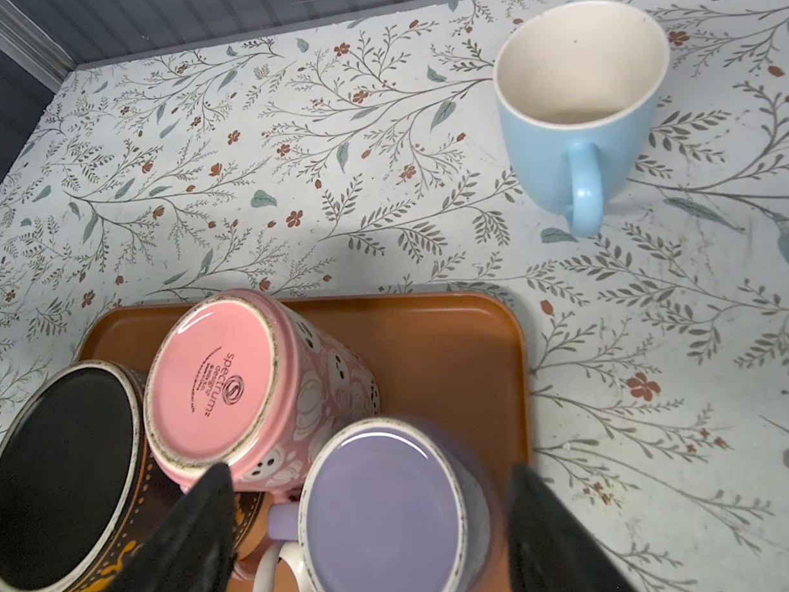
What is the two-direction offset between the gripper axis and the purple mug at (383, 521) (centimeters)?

right by 0.7 cm, down by 8.9 cm

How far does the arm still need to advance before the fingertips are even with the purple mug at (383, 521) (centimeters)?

4.8 cm

